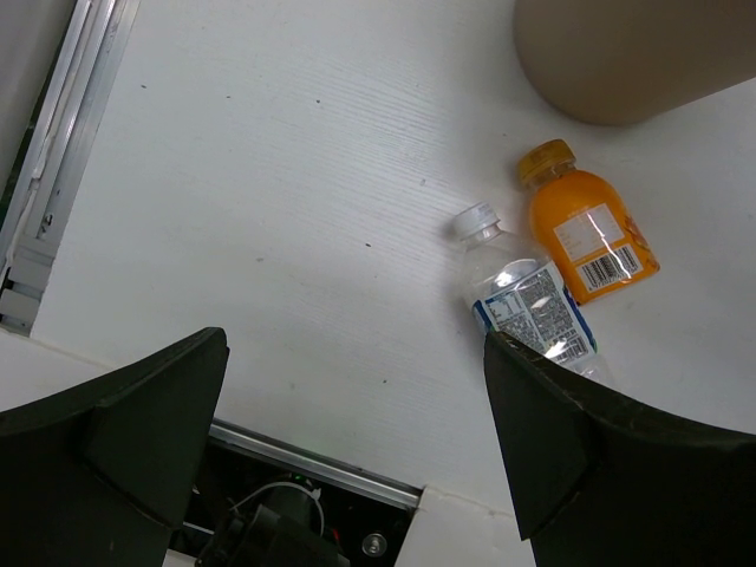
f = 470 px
Prompt: If this picture were projected onto a translucent screen, which side would the labelled bottle at (515, 294) be on for someone watching from behind it: left or right? Format: JSON
Response: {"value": "left"}

Prompt: Going by the picture, should the orange bottle at (581, 221) be shifted right or left to make it less off-centre? Format: JSON
Response: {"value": "left"}

